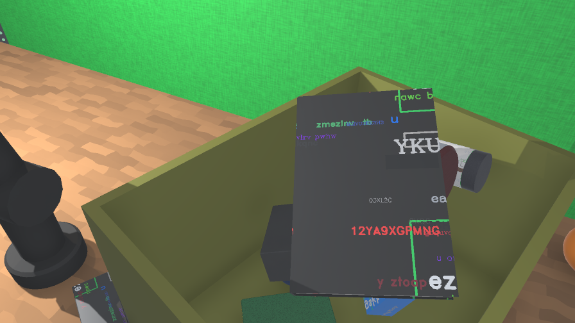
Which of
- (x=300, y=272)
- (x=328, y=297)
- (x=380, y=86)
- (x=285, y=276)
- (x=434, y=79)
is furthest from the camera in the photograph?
(x=434, y=79)

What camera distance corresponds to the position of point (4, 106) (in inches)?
33.98

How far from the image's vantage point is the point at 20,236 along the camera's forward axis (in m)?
0.481

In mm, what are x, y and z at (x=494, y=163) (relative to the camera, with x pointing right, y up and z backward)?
(248, -2, -476)

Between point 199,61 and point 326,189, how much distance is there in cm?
73.6

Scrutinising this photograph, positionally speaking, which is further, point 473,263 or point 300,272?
point 473,263

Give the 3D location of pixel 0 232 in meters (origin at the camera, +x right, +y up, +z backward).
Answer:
(-0.427, -0.106, -0.593)

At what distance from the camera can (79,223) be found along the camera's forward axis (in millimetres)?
611

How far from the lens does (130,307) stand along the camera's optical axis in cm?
39.9

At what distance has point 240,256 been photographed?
1.810ft

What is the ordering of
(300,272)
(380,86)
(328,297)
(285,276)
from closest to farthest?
1. (300,272)
2. (285,276)
3. (328,297)
4. (380,86)

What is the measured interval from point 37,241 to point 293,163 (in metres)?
0.336

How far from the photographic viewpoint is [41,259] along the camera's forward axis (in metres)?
0.513

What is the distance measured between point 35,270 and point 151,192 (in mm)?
253

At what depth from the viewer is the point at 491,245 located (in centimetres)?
53.0

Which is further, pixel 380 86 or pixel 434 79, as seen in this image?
pixel 434 79

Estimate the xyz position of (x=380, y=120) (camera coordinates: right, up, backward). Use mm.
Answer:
(92, 40, -394)

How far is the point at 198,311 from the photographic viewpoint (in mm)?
501

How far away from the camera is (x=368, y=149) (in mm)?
383

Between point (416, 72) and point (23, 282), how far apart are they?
28.40 inches

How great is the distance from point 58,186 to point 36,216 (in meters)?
0.041

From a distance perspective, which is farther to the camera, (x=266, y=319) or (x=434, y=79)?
(x=434, y=79)

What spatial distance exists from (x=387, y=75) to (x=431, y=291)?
0.560 m
